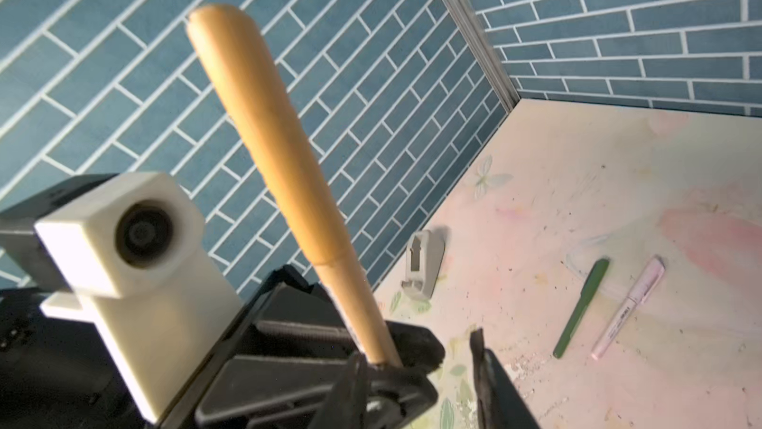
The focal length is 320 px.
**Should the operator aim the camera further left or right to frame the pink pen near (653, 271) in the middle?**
right

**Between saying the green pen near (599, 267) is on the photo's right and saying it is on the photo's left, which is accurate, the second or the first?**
the first

